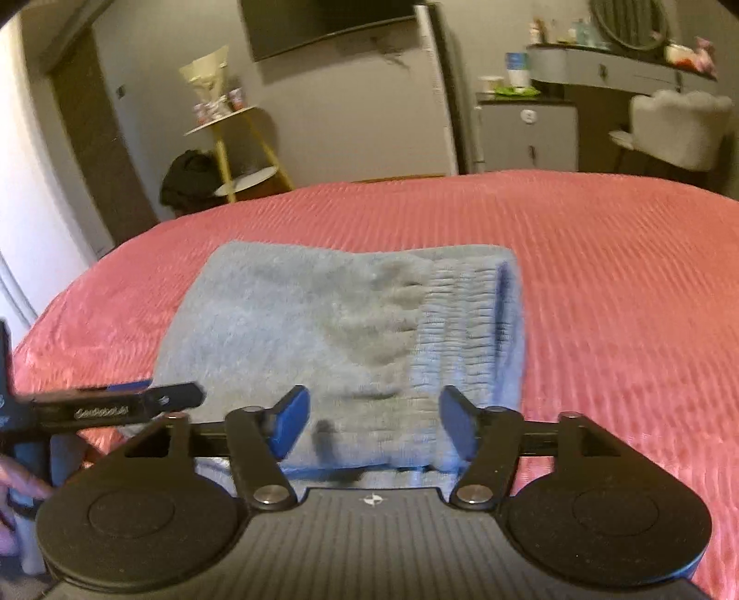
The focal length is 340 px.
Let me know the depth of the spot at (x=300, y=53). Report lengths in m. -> Roughly 1.540 meters.
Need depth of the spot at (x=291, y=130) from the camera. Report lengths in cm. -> Its depth is about 188.6 centimeters.
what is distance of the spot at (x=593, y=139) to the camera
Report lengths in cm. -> About 111.3 centimeters.
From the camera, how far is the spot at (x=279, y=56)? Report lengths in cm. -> Approximately 156.8 centimeters.
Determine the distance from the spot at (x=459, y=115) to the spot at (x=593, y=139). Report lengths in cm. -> I'd say 62.3 centimeters.
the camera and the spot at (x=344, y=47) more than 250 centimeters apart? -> no
